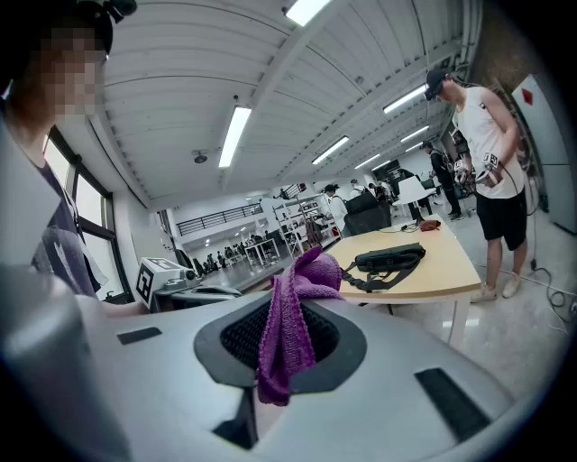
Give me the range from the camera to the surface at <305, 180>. 475.9 cm
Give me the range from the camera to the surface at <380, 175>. 498.4 cm
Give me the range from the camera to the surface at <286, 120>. 213.0 cm
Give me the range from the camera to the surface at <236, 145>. 180.4 cm
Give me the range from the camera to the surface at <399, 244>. 69.6 cm
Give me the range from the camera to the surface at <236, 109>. 119.9 cm
